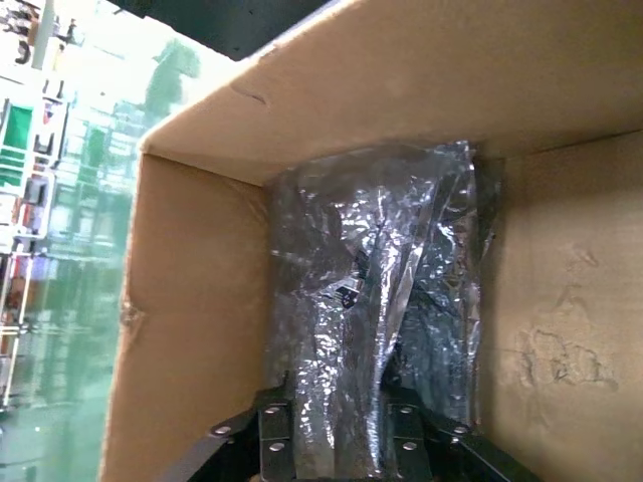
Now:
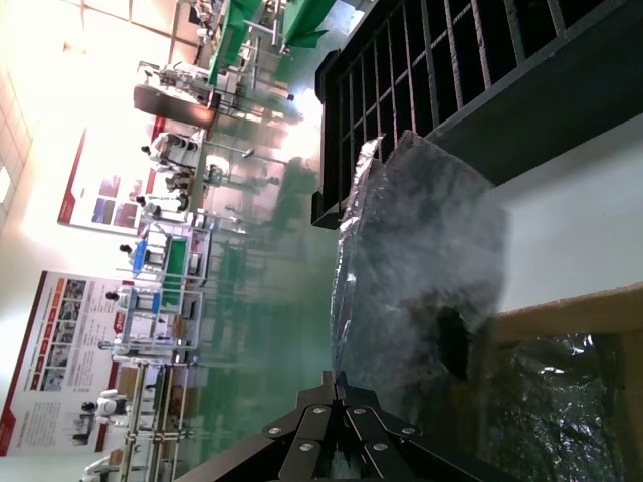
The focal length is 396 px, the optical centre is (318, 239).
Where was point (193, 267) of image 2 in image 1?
[44, 144]
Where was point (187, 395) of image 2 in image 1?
[31, 288]
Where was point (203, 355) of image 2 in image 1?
[53, 247]
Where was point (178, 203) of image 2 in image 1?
[17, 54]
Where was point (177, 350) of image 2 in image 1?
[19, 239]
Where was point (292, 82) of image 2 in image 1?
out of view
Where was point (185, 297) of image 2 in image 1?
[32, 179]
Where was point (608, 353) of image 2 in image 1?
[489, 187]
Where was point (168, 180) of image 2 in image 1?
[1, 19]
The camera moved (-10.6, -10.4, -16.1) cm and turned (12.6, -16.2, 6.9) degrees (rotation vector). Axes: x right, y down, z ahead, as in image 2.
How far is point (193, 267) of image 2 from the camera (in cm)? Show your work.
Same point in image 1: (44, 144)
Lens distortion: small
Corrected for the turn = (44, 144) rotated by (-12.6, 16.2, -6.9) degrees = (186, 262)
Shift in x = 186 - 193 = -7 px, too small to triangulate
Estimated depth ≈ 649.1 cm
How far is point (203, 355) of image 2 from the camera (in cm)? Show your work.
Same point in image 1: (53, 247)
Lens distortion: small
Corrected for the turn = (53, 247) rotated by (-12.6, 16.2, -6.9) degrees = (194, 352)
Shift in x = 194 - 203 = -9 px, too small to triangulate
Estimated depth ≈ 577.3 cm
